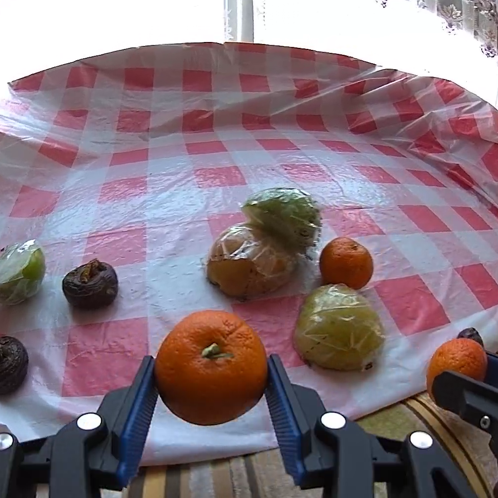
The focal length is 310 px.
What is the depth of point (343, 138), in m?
0.476
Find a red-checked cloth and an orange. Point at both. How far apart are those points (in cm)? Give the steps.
Red-checked cloth: pixel (124, 158), depth ≈ 40.4 cm
Orange: pixel (209, 370), depth ≈ 9.7 cm
Difference across the image ≈ 25.1 cm
Depth difference = 40.4 - 9.7 = 30.7 cm
Distance = √(difference across the image² + depth difference²) = √(25.1² + 30.7²) = 39.7 cm
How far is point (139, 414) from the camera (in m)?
0.088
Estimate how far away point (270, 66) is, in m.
0.500
